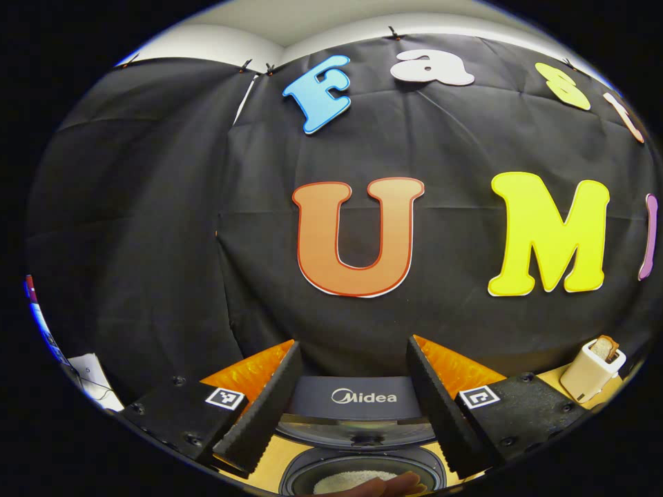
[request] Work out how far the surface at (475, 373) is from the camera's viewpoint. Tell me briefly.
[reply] Looking through the camera, the surface at (475, 373) is about 3.0 inches away.
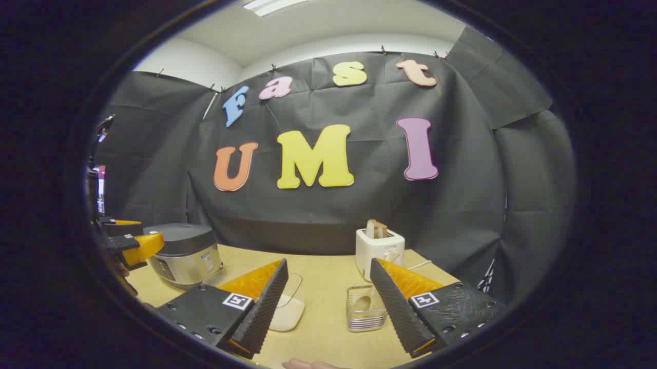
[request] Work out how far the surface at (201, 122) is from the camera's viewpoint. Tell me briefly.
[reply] Looking through the camera, the surface at (201, 122) is about 36.3 inches away.
